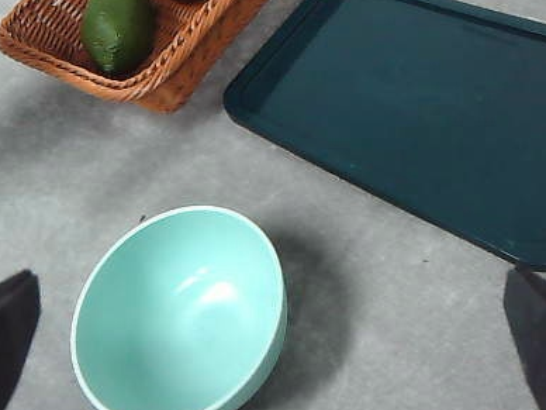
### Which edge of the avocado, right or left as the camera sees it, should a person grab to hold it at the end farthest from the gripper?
left

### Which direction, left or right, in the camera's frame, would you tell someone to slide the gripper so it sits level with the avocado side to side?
left

